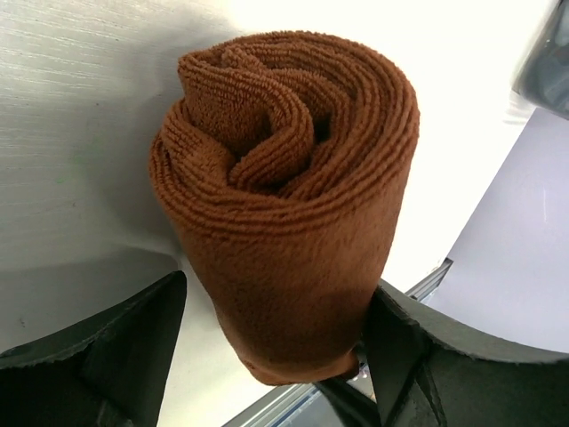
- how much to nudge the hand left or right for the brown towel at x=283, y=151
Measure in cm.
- 0.6 cm right
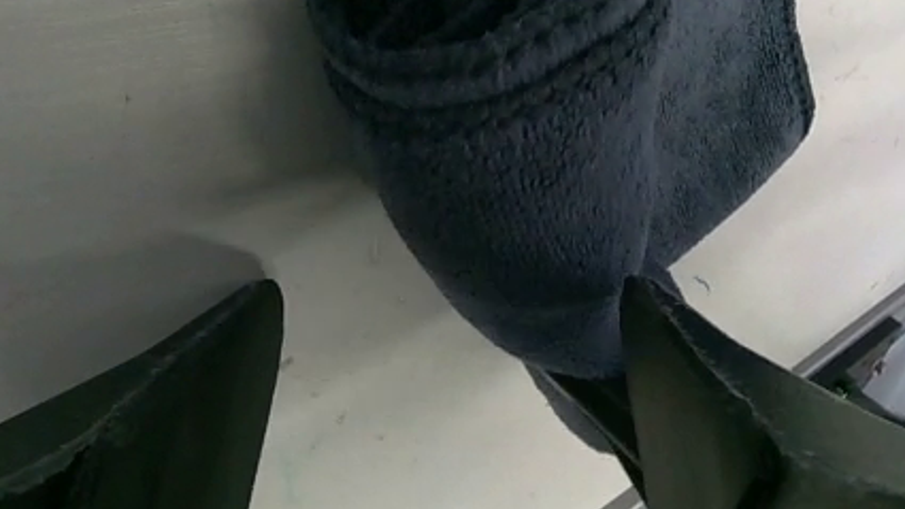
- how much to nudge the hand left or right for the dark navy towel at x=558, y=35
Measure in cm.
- 1.6 cm right
